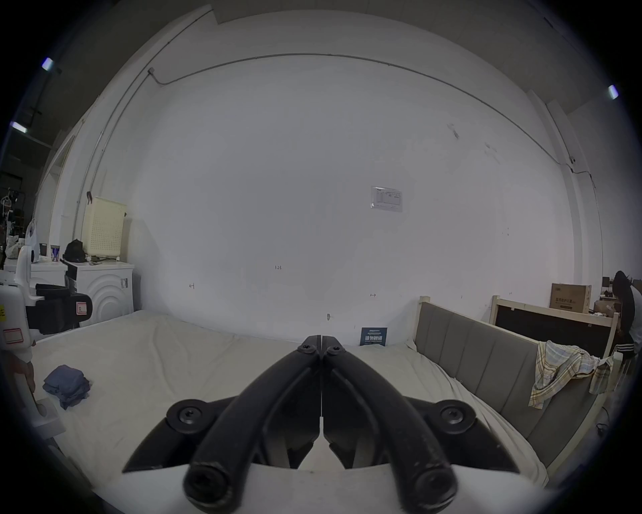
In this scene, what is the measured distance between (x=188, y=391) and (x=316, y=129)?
1.650 metres

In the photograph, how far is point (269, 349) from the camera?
953 mm

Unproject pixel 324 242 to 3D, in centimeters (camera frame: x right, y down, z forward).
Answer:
(2.4, -9.0, 117.4)

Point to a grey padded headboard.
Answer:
(487, 355)

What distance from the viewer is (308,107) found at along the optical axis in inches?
47.07

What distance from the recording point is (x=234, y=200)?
3.859 feet

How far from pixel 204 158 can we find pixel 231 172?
31.9 cm

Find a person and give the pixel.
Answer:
[628, 319]

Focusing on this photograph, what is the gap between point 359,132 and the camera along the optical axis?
119.9cm

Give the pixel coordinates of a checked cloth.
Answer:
(558, 371)

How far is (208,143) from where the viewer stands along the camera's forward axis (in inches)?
46.68

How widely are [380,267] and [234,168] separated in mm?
1218

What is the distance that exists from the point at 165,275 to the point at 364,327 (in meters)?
1.517

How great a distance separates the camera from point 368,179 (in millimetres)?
1192

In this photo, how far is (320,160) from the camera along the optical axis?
1191mm

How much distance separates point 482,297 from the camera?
3.856ft

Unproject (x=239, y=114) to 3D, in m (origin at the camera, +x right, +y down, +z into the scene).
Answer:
(-0.670, -1.174, 1.191)
